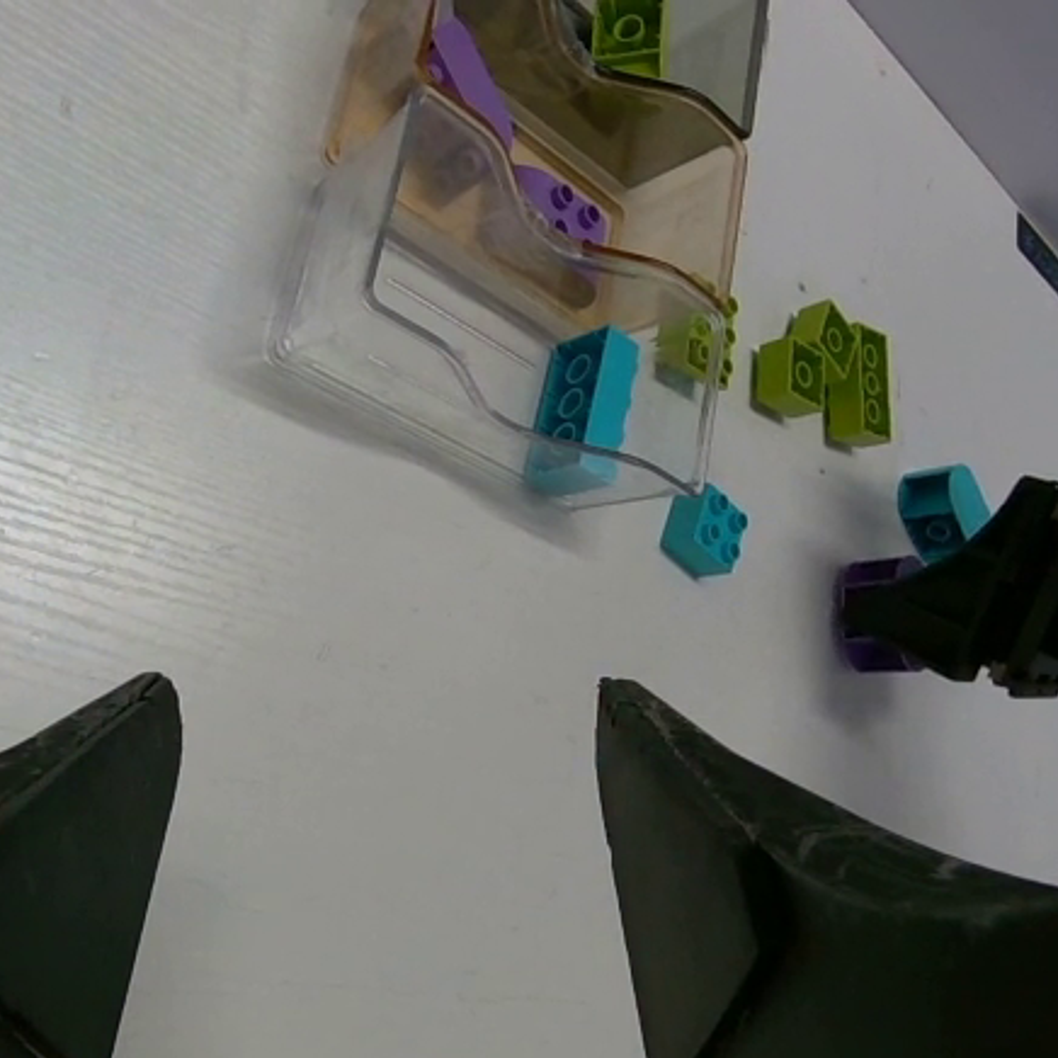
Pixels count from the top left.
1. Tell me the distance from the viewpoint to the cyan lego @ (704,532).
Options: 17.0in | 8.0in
17.0in
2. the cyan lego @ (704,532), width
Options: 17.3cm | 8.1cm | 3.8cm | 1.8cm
3.8cm
